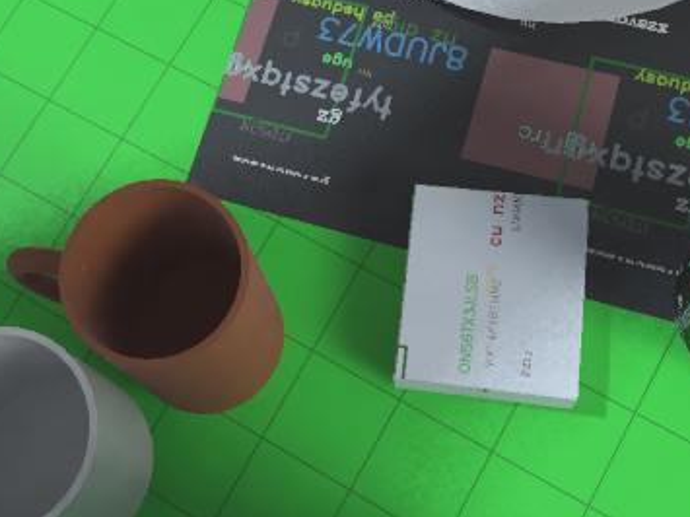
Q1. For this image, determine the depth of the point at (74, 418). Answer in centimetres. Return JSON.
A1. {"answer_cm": 52.2}

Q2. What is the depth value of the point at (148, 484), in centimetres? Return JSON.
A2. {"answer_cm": 51.6}

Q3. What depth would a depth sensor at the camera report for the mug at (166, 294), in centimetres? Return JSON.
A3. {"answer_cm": 53.5}

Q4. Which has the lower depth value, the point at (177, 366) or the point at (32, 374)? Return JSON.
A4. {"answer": "point at (177, 366)"}

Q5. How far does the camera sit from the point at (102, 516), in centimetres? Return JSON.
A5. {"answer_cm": 47.1}

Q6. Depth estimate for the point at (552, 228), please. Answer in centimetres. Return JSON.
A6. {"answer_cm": 50.9}

